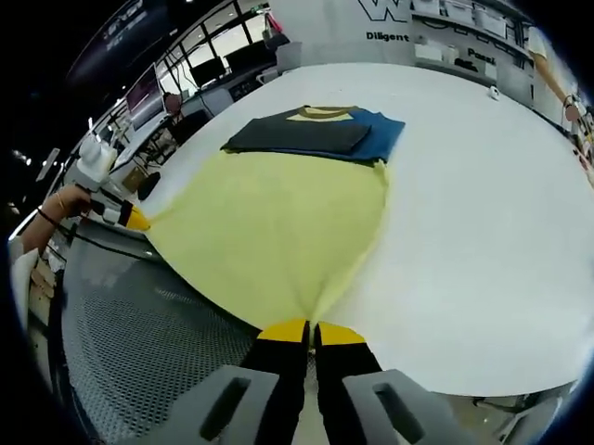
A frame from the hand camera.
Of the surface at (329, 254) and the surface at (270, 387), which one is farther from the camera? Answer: surface at (329, 254)
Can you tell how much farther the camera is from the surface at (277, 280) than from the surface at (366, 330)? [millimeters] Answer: 29
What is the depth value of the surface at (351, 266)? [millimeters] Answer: 171
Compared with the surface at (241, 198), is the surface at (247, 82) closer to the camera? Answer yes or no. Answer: no
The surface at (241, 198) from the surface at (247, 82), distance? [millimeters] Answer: 2353
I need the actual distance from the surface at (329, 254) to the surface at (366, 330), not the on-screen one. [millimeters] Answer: 77
